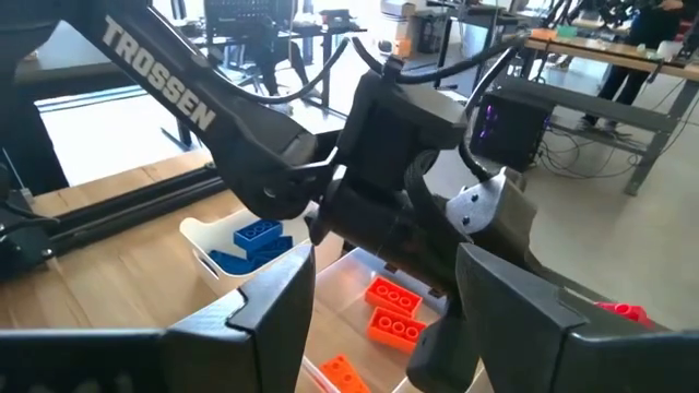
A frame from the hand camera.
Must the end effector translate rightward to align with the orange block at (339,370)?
no
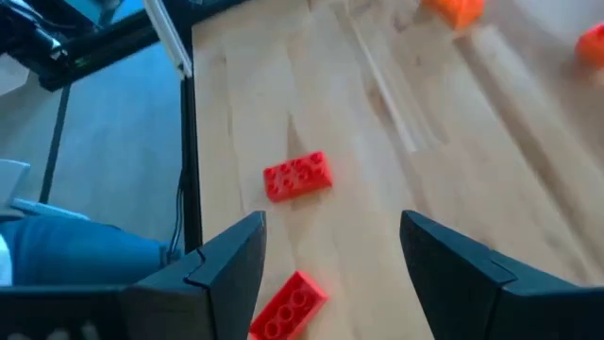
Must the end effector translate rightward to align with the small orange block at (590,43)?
yes
